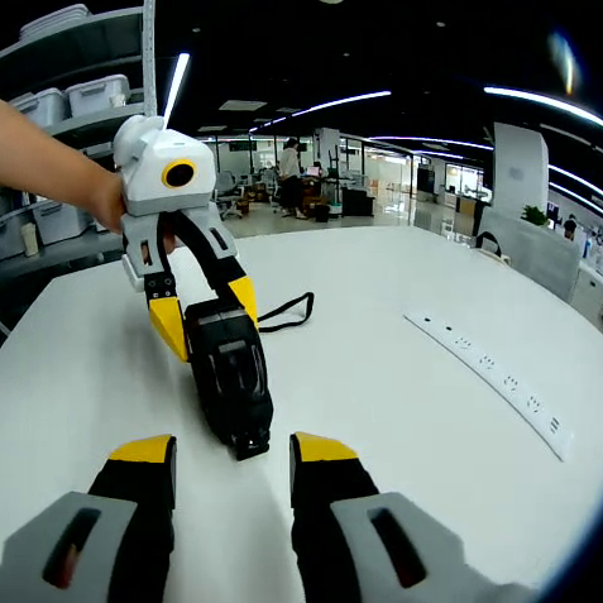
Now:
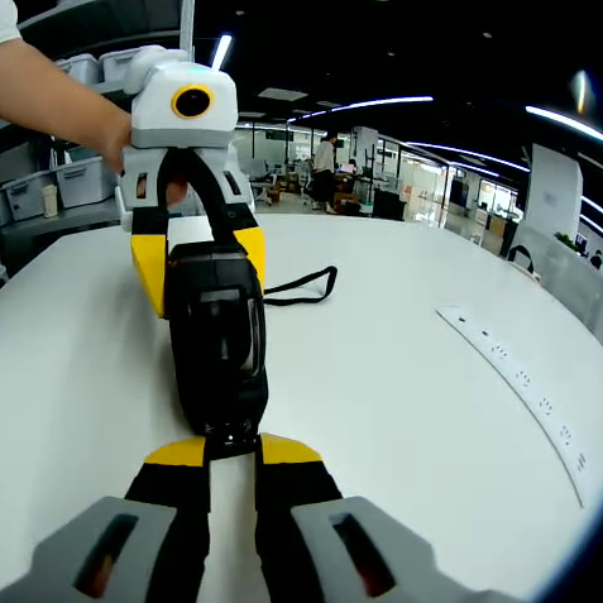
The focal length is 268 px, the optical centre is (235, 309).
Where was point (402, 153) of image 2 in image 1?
[365, 149]
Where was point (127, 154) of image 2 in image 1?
[126, 223]
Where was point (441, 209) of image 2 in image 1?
[410, 198]
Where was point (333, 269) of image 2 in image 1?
[310, 295]
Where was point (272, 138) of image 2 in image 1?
[236, 149]
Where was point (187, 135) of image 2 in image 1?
[176, 201]
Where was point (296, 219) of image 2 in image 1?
[270, 239]
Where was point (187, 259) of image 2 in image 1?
[203, 321]
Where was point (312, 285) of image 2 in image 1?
[294, 309]
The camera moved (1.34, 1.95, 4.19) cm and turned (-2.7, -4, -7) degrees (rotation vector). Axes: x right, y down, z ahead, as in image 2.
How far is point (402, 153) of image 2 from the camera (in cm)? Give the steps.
In image 1: (365, 149)
Lens distortion: too large to triangulate
Depth ≈ 445.0 cm
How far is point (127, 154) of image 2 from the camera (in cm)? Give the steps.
In image 1: (126, 223)
Lens distortion: too large to triangulate
Depth ≈ 16.4 cm
